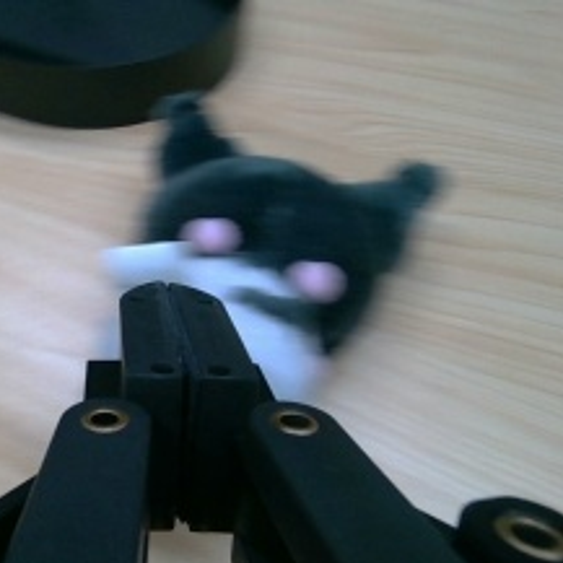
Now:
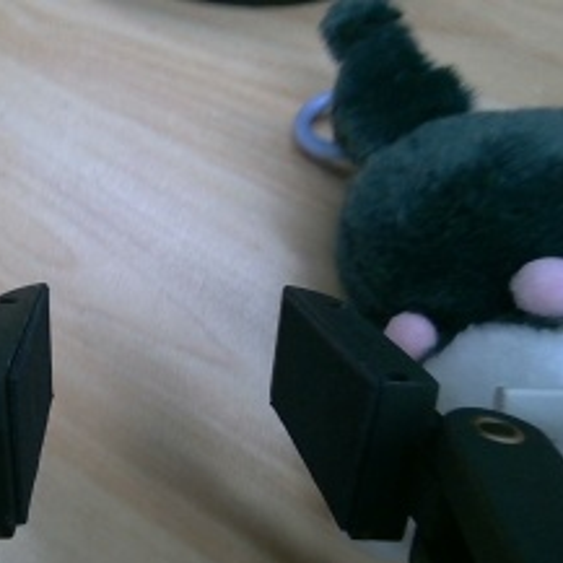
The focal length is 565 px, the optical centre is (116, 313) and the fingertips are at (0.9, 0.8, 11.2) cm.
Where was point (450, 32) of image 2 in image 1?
[245, 131]
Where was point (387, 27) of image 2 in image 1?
[190, 113]
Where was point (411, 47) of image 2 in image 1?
[204, 125]
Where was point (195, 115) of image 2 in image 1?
[60, 198]
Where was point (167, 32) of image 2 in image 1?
[42, 149]
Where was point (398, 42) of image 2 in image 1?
[195, 122]
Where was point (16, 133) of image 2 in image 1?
out of view
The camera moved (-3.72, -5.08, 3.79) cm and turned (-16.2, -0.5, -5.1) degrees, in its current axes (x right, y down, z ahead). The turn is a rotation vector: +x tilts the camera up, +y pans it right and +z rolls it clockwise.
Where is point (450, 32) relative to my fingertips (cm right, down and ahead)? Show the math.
Match in image 1: (245, 131)
Lens distortion: small
With the camera's turn undone = (245, 131) rotated by (16.2, 0.5, 5.1) degrees = (295, -54)
Disparity in x = 295 - 450 = -155 px
Pixels from centre = 295 - 116 = 179 px
Depth = (focal length * move right - pixels from centre * move ahead) / disparity = (565 * (-3.72) - 179 * 3.79) / (-155) = (-2101.8 - 678.41) / (-155) = -2780.21 / (-155) = 17.9 cm
Right of the camera ≈ 10.7 cm
Down from the camera ≈ -9.0 cm
Offset = (right, down, depth) - fingertips = (10.7, -9.0, 17.9) - (0.9, 0.8, 11.2) = (9.8, -9.8, 6.7) cm
Between the fingers? no
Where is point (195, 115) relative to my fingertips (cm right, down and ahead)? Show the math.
Match in image 1: (60, 198)
Lens distortion: small
With the camera's turn undone = (60, 198) rotated by (16.2, 0.5, 5.1) degrees = (78, 12)
Disparity in x = 78 - 195 = -117 px
Pixels from centre = 78 - 116 = -38 px
Depth = (focal length * move right - pixels from centre * move ahead) / disparity = (565 * (-3.72) - (-38) * 3.79) / (-117) = (-2101.8 - (-144.02)) / (-117) = -1957.78 / (-117) = 16.7 cm
Right of the camera = (x - centre x) * depth / focal length = (195 - 116) * 16.7 / 565 = 2.3 cm
Down from the camera = (y - centre y) * depth / focal length = (115 - 313) * 16.7 / 565 = -5.9 cm
Offset = (right, down, depth) - fingertips = (2.3, -5.9, 16.7) - (0.9, 0.8, 11.2) = (1.4, -6.7, 5.5) cm
Between the fingers? no
